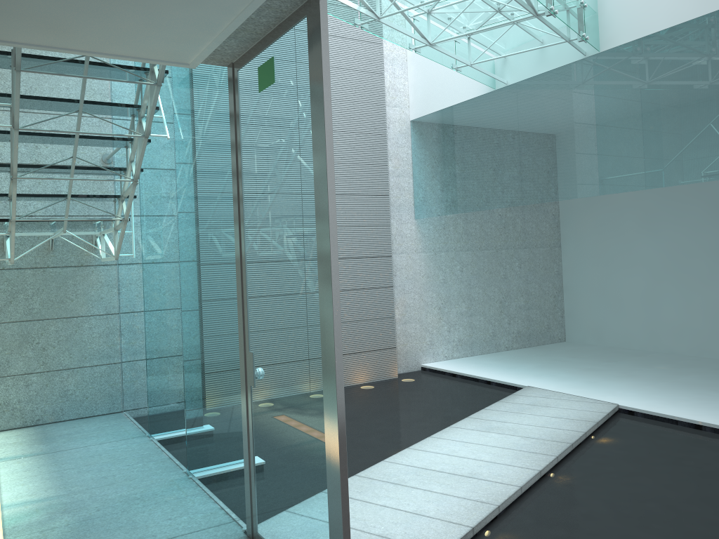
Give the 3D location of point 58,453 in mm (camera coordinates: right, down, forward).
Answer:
(-1955, 1333, 4043)

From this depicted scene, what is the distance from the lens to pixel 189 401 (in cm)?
343

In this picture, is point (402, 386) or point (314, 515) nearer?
point (314, 515)

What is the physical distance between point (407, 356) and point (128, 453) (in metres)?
3.32

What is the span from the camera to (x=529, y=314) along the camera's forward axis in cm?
760

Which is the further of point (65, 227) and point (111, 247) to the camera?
point (111, 247)

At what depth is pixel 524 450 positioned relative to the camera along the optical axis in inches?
144

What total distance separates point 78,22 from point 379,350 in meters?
4.66

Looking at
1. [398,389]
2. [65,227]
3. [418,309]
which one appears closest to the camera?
[65,227]

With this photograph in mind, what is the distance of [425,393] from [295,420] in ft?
11.5

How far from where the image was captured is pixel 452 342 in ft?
22.8

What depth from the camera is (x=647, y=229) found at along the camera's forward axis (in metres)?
6.91

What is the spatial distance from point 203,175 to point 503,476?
7.17 ft

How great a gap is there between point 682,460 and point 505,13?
10.4 feet

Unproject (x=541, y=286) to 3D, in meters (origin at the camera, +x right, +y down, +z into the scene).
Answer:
(2.26, 0.48, 7.73)

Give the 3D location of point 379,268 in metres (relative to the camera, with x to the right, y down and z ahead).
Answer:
(0.20, 0.21, 6.27)

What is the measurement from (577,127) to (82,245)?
4.05 metres

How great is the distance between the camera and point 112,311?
201 inches

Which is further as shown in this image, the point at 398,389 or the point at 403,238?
the point at 403,238

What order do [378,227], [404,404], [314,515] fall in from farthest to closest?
[378,227]
[404,404]
[314,515]

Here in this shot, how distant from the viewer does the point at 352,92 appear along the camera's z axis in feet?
20.3

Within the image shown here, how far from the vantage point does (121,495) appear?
10.6 ft

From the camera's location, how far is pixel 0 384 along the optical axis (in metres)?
4.67
